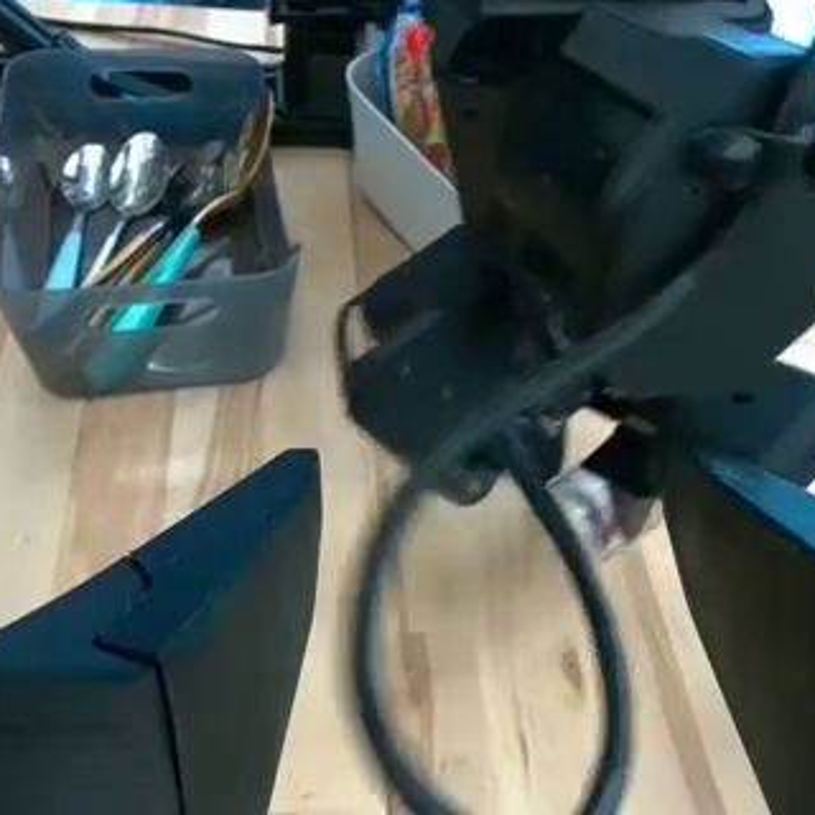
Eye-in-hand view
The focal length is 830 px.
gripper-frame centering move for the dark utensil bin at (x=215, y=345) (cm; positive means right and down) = (-11.5, 8.0)
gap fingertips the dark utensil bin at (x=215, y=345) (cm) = 30.9
